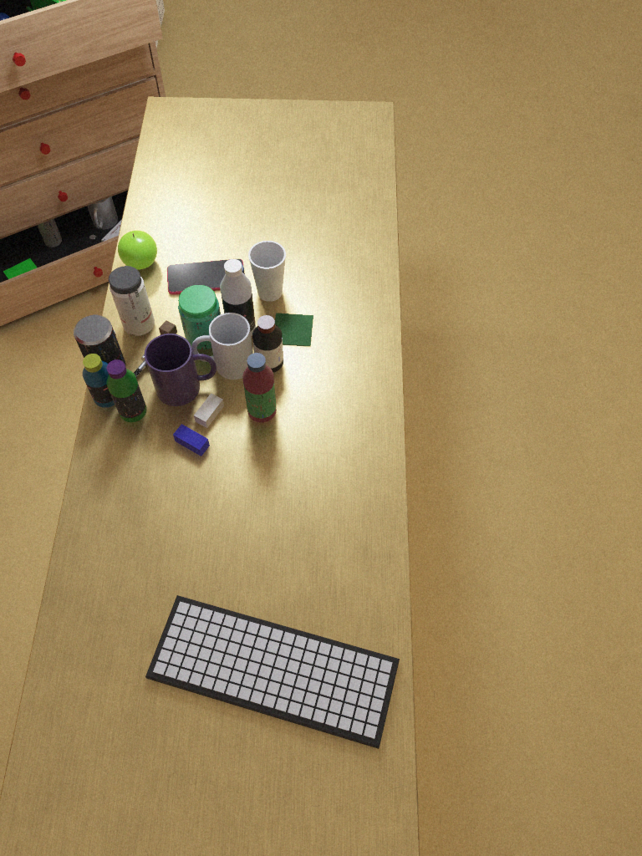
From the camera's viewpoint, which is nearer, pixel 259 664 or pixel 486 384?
pixel 259 664

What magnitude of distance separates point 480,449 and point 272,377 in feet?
3.112

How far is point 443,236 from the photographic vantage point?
8.116 ft

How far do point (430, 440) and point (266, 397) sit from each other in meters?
0.878

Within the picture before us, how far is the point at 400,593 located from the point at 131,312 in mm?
693

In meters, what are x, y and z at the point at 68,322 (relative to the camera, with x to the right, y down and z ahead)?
(-0.748, -0.314, 2.291)

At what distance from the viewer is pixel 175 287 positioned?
1.527 m

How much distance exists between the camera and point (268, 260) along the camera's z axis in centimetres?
149.4

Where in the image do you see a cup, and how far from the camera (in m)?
(267, 277), 1.447 m

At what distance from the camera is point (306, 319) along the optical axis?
1495mm

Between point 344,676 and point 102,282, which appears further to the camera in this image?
point 102,282

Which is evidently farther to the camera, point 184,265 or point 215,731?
point 184,265

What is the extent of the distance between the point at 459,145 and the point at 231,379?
1678 mm

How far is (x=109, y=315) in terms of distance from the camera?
1.501 metres

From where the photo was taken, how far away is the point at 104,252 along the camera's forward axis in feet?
7.388

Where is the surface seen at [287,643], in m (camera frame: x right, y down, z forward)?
(-0.050, 0.326, 1.169)

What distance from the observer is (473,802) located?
1.653 metres

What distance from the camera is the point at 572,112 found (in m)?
2.779
